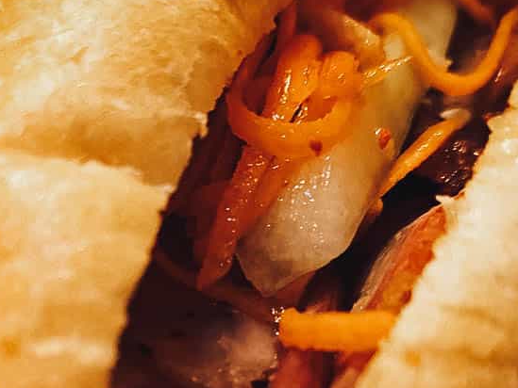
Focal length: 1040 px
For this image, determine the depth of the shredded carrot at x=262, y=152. 11.5 centimetres
